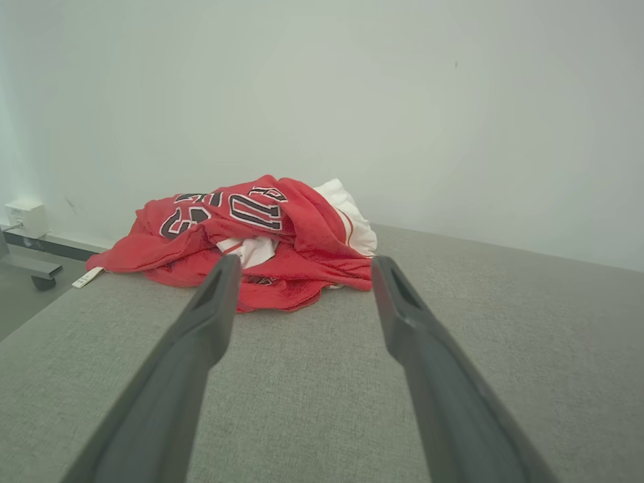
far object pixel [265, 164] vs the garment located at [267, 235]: pixel [265, 164]
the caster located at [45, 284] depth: 0.688m
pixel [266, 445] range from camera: 0.196m
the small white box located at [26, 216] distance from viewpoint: 0.740m
